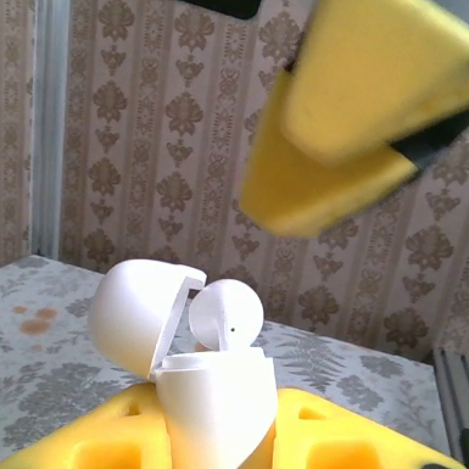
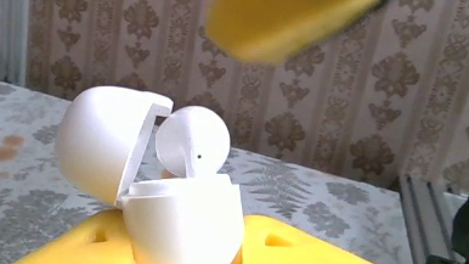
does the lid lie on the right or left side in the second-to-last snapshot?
Left.
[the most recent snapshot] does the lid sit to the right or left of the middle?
Left.
